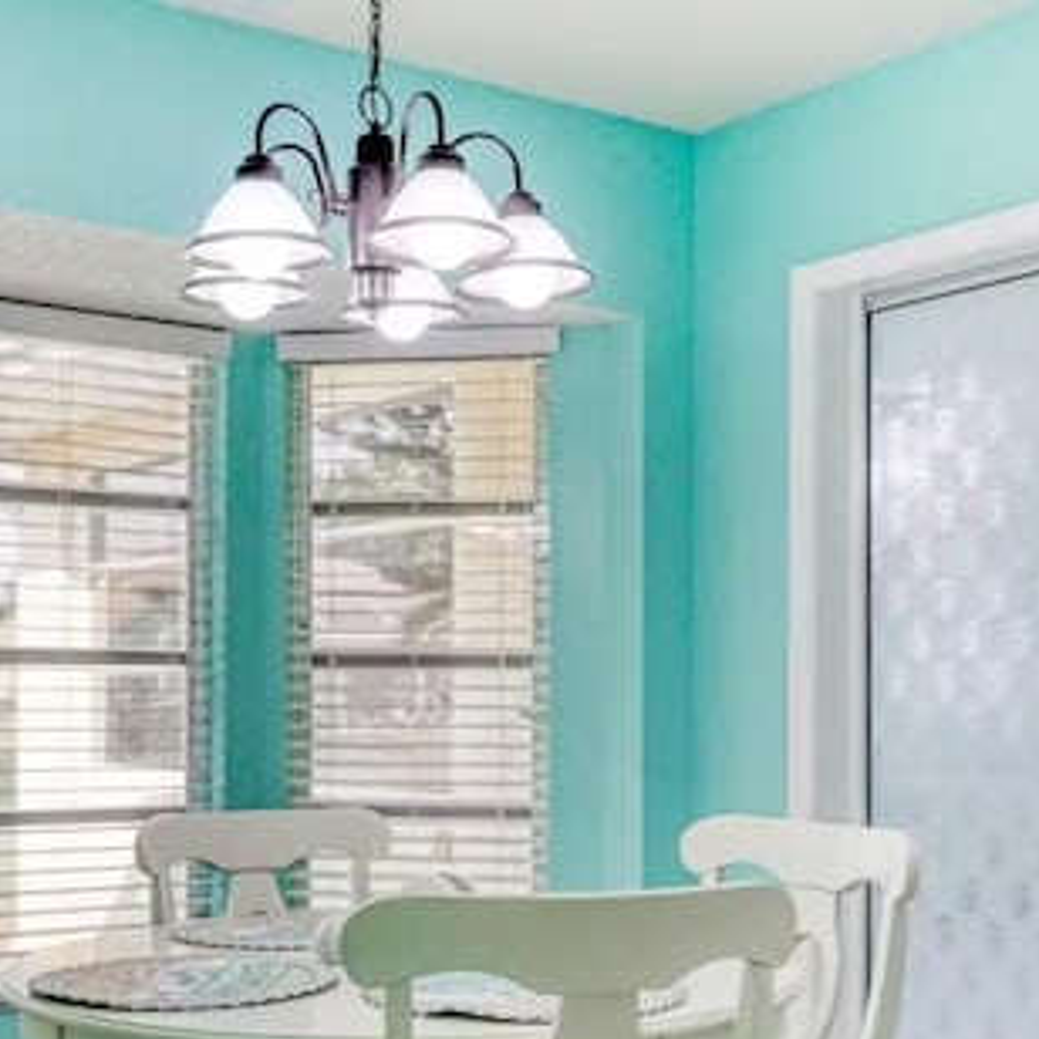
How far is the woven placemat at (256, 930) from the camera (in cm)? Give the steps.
Opposite edges: (167, 928), (325, 928)
Actual span ≈ 26.0 cm
Span in pixels = 325 - 167 = 158 px
Focal length ≈ 1690 px
Distance from the camera = focal length × actual span / span in pixels = 1690 × 26.0 / 158 = 278.1 cm
